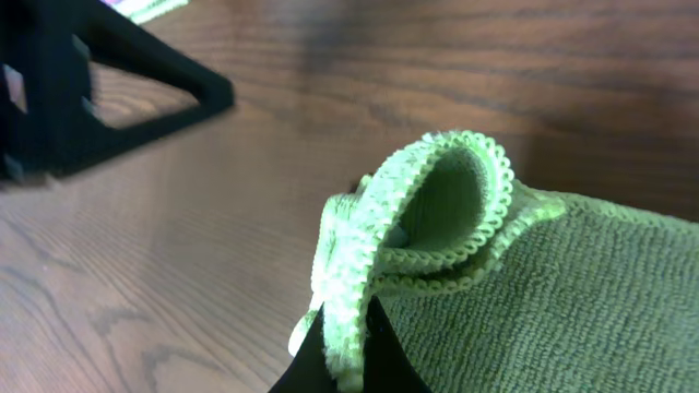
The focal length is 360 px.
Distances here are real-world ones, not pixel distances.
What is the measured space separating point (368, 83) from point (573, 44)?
0.103 meters

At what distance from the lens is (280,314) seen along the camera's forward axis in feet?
0.730

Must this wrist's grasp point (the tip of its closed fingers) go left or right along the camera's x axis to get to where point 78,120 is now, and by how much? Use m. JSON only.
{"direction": "left", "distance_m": 0.087}

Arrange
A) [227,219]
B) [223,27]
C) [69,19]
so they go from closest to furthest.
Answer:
1. [69,19]
2. [227,219]
3. [223,27]

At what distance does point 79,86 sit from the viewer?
0.377 ft

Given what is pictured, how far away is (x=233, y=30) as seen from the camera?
0.961ft

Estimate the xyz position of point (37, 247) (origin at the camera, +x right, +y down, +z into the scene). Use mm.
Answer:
(-413, 70, 469)

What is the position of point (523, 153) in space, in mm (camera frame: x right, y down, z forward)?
(80, -19, 158)

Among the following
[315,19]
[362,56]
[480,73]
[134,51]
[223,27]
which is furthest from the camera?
[223,27]

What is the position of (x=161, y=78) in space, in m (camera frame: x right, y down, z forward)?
(-0.080, -0.051, 0.153)

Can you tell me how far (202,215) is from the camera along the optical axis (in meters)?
0.280

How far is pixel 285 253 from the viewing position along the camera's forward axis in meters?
0.227

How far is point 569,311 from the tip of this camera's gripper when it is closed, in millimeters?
96

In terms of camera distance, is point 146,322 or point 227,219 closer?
point 227,219

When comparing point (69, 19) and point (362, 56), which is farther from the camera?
point (362, 56)

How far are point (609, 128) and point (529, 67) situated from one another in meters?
0.044

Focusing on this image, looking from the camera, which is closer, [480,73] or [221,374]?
[480,73]

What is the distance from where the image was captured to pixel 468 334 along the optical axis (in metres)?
0.142

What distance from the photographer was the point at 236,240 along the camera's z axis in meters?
0.254

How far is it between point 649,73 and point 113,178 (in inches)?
17.26

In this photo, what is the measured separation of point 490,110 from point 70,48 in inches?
6.60

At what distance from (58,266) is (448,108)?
48.2 centimetres

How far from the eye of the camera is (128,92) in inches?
15.08

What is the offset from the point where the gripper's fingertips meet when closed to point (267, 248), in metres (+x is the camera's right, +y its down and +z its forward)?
(-0.053, 0.001, 0.142)

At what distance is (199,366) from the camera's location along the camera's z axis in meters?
0.258

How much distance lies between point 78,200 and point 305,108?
0.347 m

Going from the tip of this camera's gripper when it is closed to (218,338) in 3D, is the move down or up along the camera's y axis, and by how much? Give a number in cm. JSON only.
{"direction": "down", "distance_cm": 6.7}
